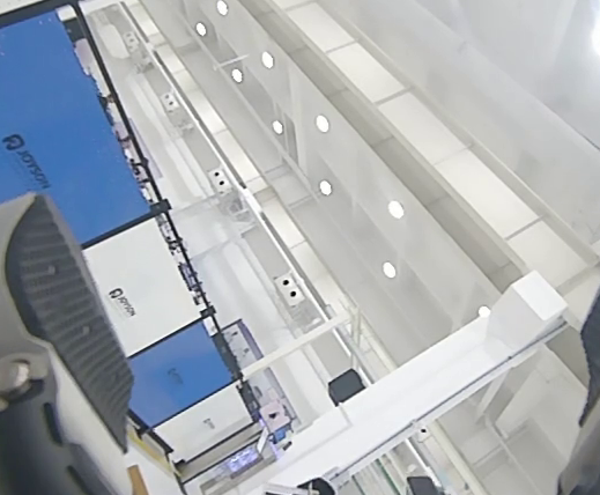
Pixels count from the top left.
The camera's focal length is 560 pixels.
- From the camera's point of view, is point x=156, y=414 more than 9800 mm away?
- no
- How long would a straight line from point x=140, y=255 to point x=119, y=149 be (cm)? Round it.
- The distance is about 88 cm.
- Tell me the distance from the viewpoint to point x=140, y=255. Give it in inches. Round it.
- 140 in from the camera.
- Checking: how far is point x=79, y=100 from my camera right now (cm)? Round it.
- Approximately 257 cm.
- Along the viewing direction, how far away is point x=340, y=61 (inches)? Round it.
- It's 266 in away.
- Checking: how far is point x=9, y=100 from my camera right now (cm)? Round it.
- Around 242 cm.
